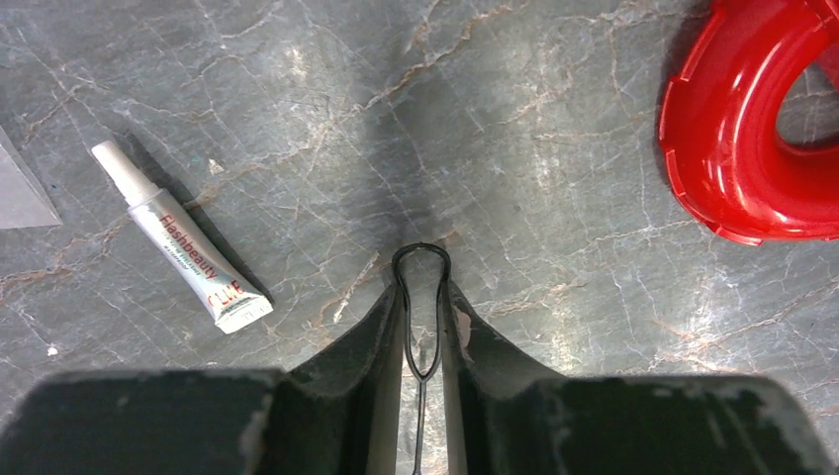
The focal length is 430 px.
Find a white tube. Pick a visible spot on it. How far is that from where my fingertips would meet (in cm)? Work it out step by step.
Where the fingertips would meet: pixel (420, 292), depth ≈ 14.9 cm
White tube: pixel (236, 304), depth ≈ 14.4 cm
Forward = object depth - fingertip depth = 14.4 - 14.9 = -0.5 cm
Right of the fingertips ≈ -6.2 cm
Down from the fingertips ≈ 0.4 cm
Distance = √(forward² + right² + down²) = √((-0.5)² + (-6.2)² + 0.4²) = 6.2 cm
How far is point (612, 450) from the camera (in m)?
0.03
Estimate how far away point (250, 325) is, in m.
0.16
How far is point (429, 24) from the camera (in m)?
0.11
